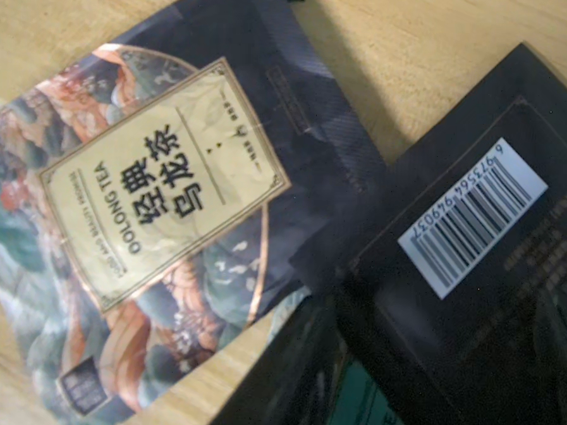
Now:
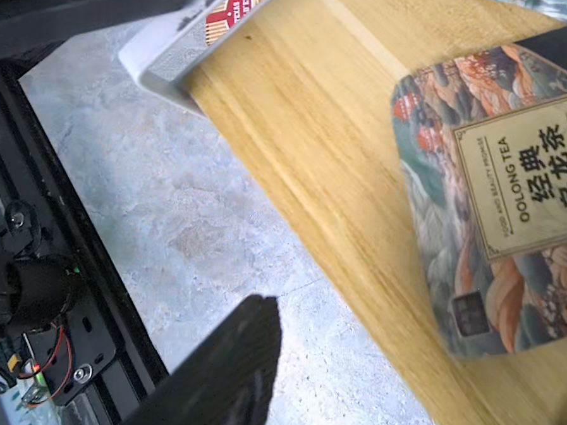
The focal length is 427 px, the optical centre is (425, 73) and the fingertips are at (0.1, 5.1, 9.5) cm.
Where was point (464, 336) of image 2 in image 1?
[83, 415]
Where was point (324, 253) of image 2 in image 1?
out of view
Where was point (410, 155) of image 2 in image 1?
out of view
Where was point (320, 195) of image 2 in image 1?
out of view
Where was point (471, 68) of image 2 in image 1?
[63, 90]
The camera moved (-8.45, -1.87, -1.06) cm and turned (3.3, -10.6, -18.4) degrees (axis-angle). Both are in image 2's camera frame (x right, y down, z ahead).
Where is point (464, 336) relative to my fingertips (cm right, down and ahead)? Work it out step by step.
In image 1: (83, 415)
Lens distortion: small
With the camera's turn undone = (83, 415) rotated by (-3.3, 10.6, 18.4) degrees = (106, 302)
Disparity in x = 106 − 464 = -358 px
Pixels from centre = 106 − 425 = -319 px
Depth = (focal length × move right − pixels from centre × move ahead) ÷ disparity = (427 × (-8.45) − (-319) × (-1.06)) ÷ (-358) = (-3608.15 − 338.14) ÷ (-358) = -3946.29 ÷ (-358) = 11.0 cm
Right of the camera ≈ 1.0 cm
Down from the camera ≈ 6.3 cm
From the fingertips = (right, down, depth) − fingertips = (1.0, 6.3, 11.0) − (0.1, 5.1, 9.5) = (0.9, 1.2, 1.5) cm
Would the fingertips close on that exact spot? maybe
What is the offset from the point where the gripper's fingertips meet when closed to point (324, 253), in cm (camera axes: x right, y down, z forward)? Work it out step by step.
In image 1: out of view, so can't triangulate
Estimated depth ≈ 13.2 cm
Right of the camera ≈ -3.1 cm
Down from the camera ≈ 5.2 cm
From the fingertips = (right, down, depth) − fingertips = (-3.1, 5.2, 13.2) − (0.1, 5.1, 9.5) = (-3.2, 0.1, 3.7) cm
Would the fingertips close on that exact spot? no
